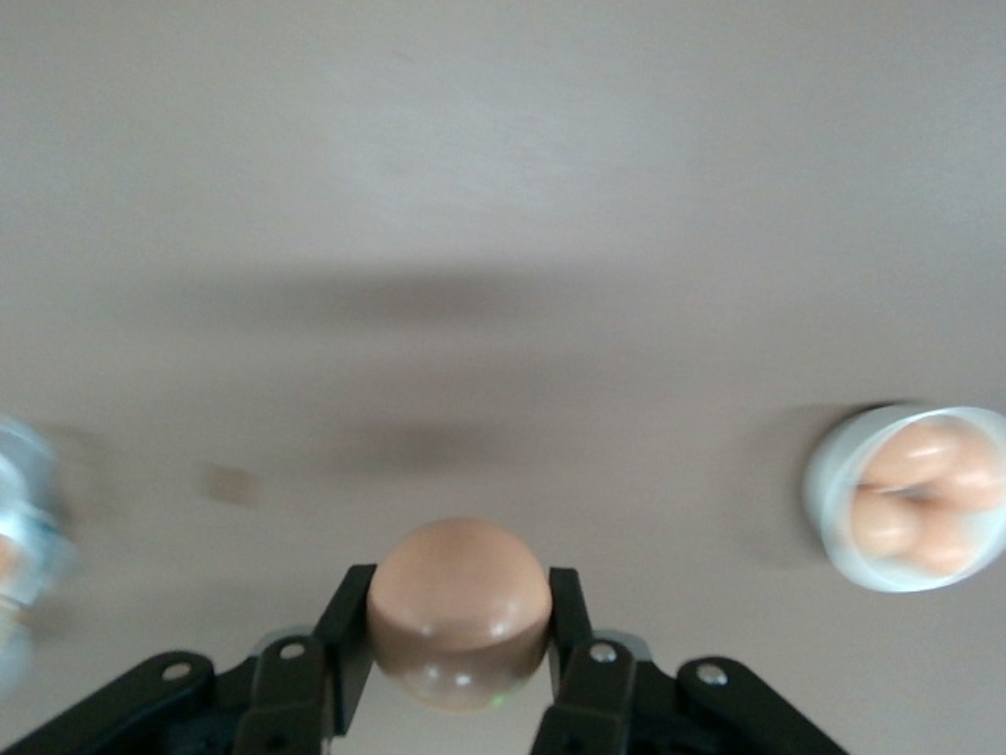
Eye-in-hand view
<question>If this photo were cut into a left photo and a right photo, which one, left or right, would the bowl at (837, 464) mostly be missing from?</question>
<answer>left</answer>
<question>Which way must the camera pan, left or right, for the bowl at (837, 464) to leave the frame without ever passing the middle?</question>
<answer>left</answer>
